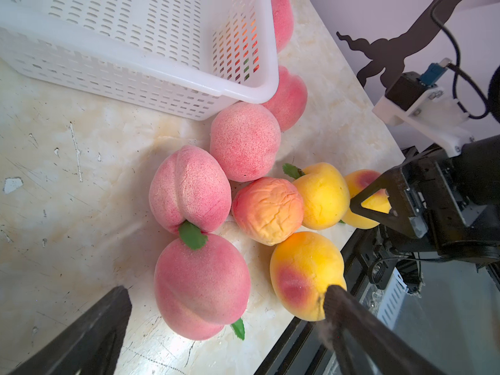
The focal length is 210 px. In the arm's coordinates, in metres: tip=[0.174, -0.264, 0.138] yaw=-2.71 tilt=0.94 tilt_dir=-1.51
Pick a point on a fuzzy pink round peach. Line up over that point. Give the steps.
Fuzzy pink round peach: pixel (246, 130)
Where the gripper would land: (188, 290)
Offset right in the picture ≈ 0.047 m
Offset up in the picture ≈ 0.128 m
Picture right, in the arm's axes = (cos(yaw), sin(yaw)) = (cos(-2.71), sin(-2.71)) = (-0.908, -0.418)
Picture up, in the arm's axes = (-sin(yaw), cos(yaw)) = (0.418, -0.908)
Move = offset right × picture right + offset up × picture up = 0.047 × (-0.908, -0.418) + 0.128 × (0.418, -0.908) = (0.011, -0.136) m
Target = tip + move = (0.174, -0.264) + (0.011, -0.136) = (0.185, -0.400) m
Length of the move = √(0.011² + (-0.136)²) = 0.136 m
Already lined up (within 0.02 m)? 0.136 ≥ 0.02, so no
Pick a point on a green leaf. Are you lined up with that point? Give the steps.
Green leaf: pixel (192, 236)
Where the gripper would land: (188, 290)
Offset right in the picture ≈ 0.001 m
Offset up in the picture ≈ 0.034 m
Picture right, in the arm's axes = (cos(yaw), sin(yaw)) = (cos(-2.71), sin(-2.71)) = (-0.908, -0.418)
Picture up, in the arm's axes = (-sin(yaw), cos(yaw)) = (0.418, -0.908)
Move = offset right × picture right + offset up × picture up = 0.001 × (-0.908, -0.418) + 0.034 × (0.418, -0.908) = (0.013, -0.031) m
Target = tip + move = (0.174, -0.264) + (0.013, -0.031) = (0.187, -0.295) m
Length of the move = √(0.013² + (-0.031)²) = 0.034 m
Lined up (within 0.02 m)? 0.034 ≥ 0.02, so no
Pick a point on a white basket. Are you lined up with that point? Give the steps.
White basket: pixel (217, 59)
Where the gripper would land: (188, 290)
Offset right in the picture ≈ 0.033 m
Offset up in the picture ≈ 0.257 m
Picture right, in the arm's axes = (cos(yaw), sin(yaw)) = (cos(-2.71), sin(-2.71)) = (-0.908, -0.418)
Picture up, in the arm's axes = (-sin(yaw), cos(yaw)) = (0.418, -0.908)
Move = offset right × picture right + offset up × picture up = 0.033 × (-0.908, -0.418) + 0.257 × (0.418, -0.908) = (0.077, -0.247) m
Target = tip + move = (0.174, -0.264) + (0.077, -0.247) = (0.251, -0.511) m
Length of the move = √(0.077² + (-0.247)²) = 0.259 m
Lined up (within 0.02 m)? 0.259 ≥ 0.02, so no
